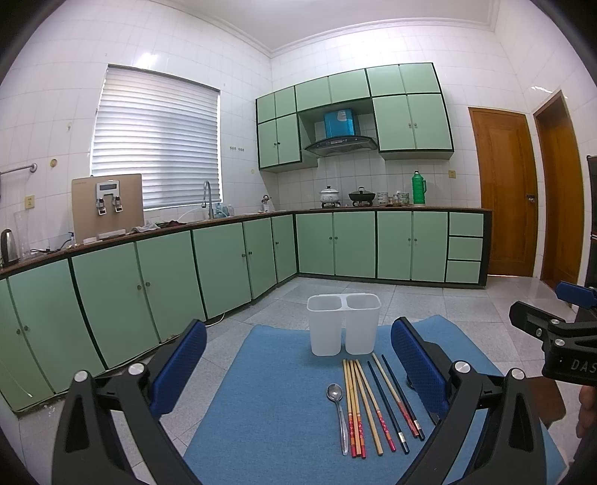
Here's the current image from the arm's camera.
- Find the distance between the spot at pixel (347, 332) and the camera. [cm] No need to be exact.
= 46
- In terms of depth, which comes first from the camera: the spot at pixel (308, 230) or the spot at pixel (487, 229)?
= spot at pixel (487, 229)
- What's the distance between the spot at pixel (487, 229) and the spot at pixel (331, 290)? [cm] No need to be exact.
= 171
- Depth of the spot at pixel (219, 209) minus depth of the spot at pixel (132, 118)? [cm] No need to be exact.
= 97
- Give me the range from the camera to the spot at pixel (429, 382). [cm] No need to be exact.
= 7
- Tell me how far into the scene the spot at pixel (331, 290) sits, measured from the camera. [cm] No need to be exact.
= 227
